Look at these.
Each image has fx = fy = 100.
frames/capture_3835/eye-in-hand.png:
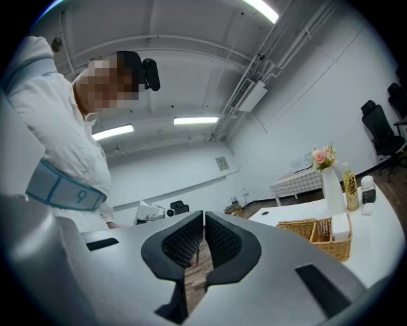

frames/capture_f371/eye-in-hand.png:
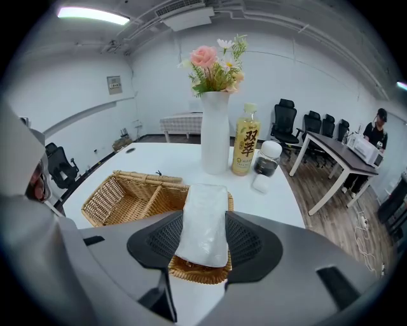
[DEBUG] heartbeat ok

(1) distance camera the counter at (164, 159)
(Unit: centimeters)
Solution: 41 centimeters
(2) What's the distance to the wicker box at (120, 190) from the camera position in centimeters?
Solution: 22 centimeters
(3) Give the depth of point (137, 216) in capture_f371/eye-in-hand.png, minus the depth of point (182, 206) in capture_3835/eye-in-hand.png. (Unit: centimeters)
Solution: -180 centimeters
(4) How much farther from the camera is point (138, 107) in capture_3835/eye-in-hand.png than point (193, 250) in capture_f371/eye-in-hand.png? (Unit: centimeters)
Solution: 173 centimeters
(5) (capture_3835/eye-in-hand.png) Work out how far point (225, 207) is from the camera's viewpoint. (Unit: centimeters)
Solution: 312 centimeters
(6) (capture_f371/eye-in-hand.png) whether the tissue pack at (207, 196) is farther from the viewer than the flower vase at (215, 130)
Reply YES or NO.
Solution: NO
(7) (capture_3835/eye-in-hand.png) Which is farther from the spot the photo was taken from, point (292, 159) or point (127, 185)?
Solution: point (127, 185)
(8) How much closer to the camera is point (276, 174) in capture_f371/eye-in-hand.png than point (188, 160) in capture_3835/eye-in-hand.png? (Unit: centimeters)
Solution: 298 centimeters
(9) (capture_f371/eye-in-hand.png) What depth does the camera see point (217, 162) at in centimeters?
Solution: 29 centimeters
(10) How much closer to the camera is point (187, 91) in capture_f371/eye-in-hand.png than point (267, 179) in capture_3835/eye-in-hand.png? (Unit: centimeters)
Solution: 71 centimeters
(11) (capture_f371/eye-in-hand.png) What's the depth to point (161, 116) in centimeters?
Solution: 254 centimeters
